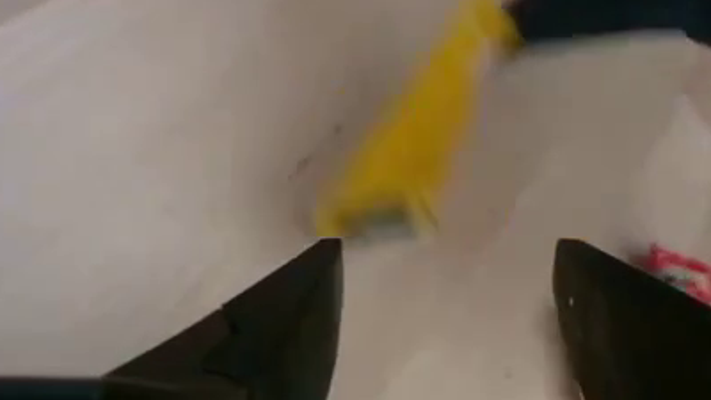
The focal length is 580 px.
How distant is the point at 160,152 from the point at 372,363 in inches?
3.35

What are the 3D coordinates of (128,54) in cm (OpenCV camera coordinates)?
(-5.9, -3.8, 15.1)

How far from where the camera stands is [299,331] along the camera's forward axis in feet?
0.298

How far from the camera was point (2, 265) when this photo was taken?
0.129m

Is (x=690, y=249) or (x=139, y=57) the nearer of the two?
(x=139, y=57)

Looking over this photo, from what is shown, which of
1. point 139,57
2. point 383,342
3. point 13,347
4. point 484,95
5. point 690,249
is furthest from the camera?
point 690,249

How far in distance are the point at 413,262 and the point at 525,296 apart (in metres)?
0.052

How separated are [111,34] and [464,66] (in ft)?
0.302

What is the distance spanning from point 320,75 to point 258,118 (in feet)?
0.089

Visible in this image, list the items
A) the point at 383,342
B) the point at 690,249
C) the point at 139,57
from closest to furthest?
the point at 139,57, the point at 383,342, the point at 690,249

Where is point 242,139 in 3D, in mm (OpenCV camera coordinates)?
(-32, -17, 164)

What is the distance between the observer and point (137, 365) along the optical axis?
63 millimetres

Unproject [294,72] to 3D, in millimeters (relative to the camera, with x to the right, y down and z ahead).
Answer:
(-19, -40, 177)

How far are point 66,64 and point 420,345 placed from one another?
128 millimetres

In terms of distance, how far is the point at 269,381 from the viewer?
0.078 metres

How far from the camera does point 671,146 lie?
11.18 inches

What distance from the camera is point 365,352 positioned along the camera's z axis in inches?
6.77

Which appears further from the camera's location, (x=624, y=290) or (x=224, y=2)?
(x=224, y=2)

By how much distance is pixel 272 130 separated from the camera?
16.9cm

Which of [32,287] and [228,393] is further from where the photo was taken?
[32,287]

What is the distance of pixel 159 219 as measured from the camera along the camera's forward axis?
0.148m

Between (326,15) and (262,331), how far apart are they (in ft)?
0.448

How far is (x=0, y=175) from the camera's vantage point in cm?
13.2
